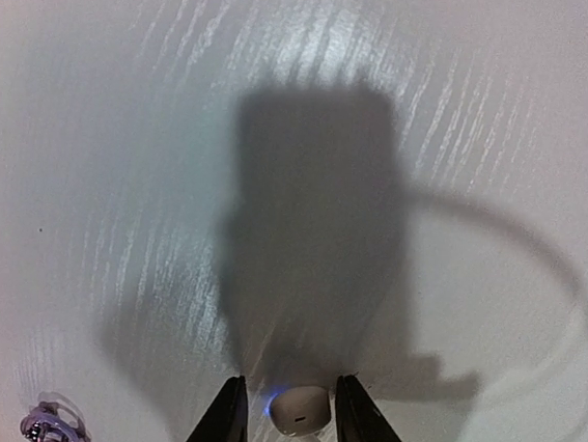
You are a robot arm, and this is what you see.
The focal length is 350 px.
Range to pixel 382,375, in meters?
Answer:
0.097 meters
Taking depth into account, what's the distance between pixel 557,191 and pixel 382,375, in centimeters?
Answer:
7.3 centimeters
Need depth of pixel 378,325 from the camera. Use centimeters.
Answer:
9.2 centimeters
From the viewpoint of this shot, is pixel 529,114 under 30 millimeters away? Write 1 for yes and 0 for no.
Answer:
0
